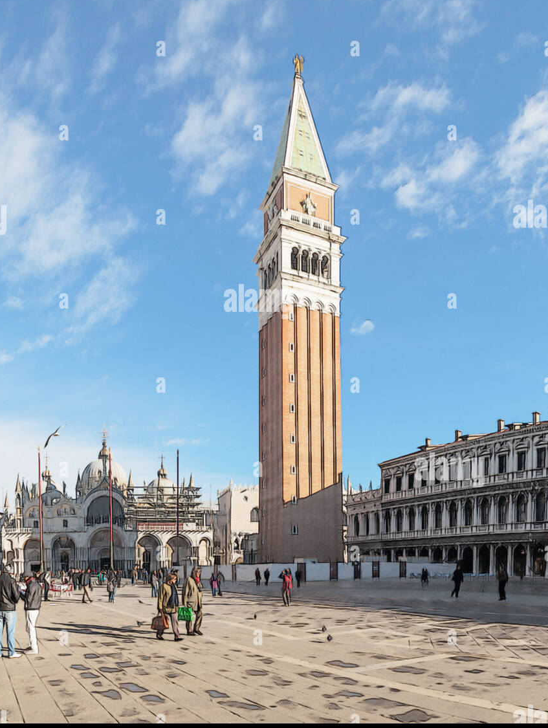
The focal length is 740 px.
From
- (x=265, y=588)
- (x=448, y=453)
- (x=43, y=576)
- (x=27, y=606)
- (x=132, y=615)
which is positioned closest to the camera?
(x=27, y=606)

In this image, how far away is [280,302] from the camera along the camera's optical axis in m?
69.0

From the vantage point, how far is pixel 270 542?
220ft

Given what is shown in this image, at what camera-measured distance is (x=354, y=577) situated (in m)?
55.4

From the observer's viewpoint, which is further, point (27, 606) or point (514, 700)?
point (27, 606)

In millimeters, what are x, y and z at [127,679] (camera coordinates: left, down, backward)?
(2462, 5278, -12515)

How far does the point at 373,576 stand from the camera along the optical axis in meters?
56.7

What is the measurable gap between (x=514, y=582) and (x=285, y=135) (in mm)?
48621

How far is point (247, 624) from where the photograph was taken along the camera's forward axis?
23365 mm

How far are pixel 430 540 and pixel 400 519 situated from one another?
6.24 metres

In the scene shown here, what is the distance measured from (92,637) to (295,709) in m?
10.2

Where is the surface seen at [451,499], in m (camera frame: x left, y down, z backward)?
(-15.20, 11.52, -63.80)

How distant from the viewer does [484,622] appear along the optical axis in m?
22.5

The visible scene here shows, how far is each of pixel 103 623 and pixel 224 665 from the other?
10.6 metres

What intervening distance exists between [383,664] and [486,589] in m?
28.1

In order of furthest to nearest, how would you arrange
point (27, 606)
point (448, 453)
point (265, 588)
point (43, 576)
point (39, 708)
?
1. point (448, 453)
2. point (265, 588)
3. point (43, 576)
4. point (27, 606)
5. point (39, 708)

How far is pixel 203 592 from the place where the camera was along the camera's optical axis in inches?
1859

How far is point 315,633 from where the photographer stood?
66.0 feet

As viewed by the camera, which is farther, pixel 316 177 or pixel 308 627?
pixel 316 177

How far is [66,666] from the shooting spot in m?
14.1

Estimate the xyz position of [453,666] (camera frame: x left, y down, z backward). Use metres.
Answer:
(-3.38, 5.69, -14.23)

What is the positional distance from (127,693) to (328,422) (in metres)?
59.2

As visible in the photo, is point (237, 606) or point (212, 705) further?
point (237, 606)
